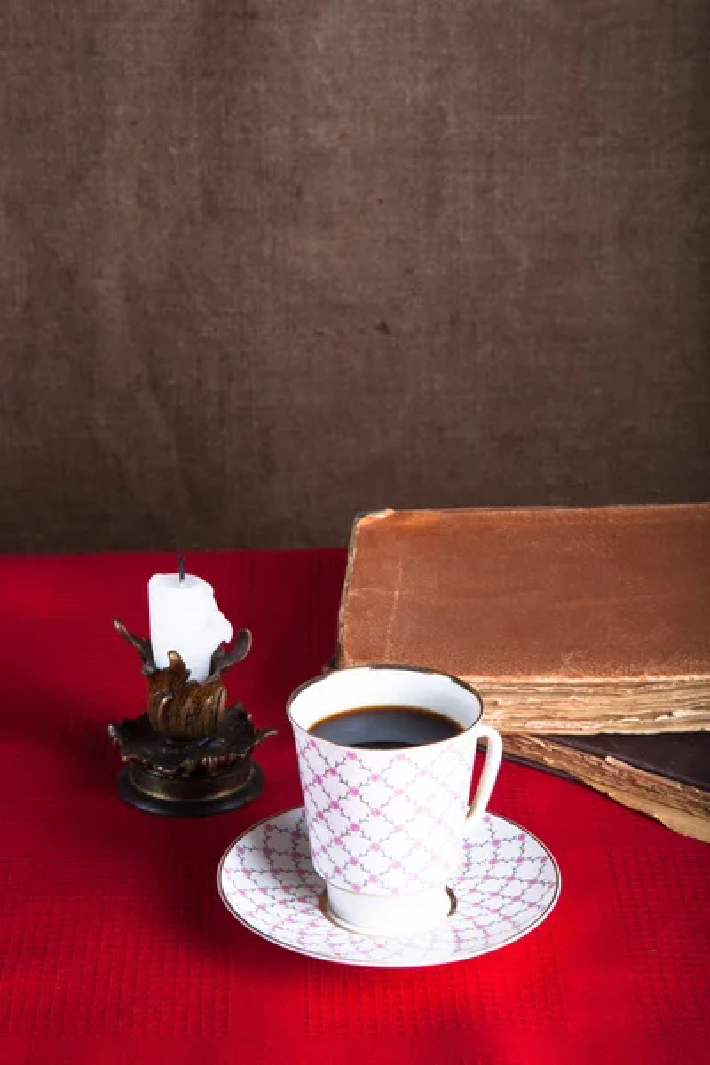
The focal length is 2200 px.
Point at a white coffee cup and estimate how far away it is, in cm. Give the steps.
Position in the image: (391, 797)
Edges: (387, 932), (391, 666)
Size in pixels = √((391 - 387)² + (932 - 666)²) = 266 px
Physical size ≈ 10.6 cm
Distance = focal length · physical size / size in pixels = 2200 · 10.6 / 266 = 87.7 cm
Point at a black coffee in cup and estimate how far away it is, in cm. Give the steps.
Position in the image: (386, 728)
Edges: (309, 728), (462, 728)
Size in pixels = 462 - 309 = 153 px
Physical size ≈ 6.3 cm
Distance = focal length · physical size / size in pixels = 2200 · 6.3 / 153 = 90.6 cm
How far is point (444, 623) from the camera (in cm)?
109.5
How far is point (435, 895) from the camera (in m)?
0.89
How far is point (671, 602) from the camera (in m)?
1.11
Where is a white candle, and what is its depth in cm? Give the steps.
Position in the image: (185, 622)
Edges: (167, 574), (205, 678)
Size in pixels = √((205 - 167)² + (678 - 574)²) = 111 px
Physical size ≈ 5.2 cm
Distance = focal length · physical size / size in pixels = 2200 · 5.2 / 111 = 103.1 cm
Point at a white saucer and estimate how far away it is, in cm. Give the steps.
Position in the image: (469, 930)
Edges: (220, 891), (554, 899)
Size in pixels = √((554 - 220)² + (899 - 891)²) = 334 px
Physical size ≈ 13.6 cm
Distance = focal length · physical size / size in pixels = 2200 · 13.6 / 334 = 89.6 cm
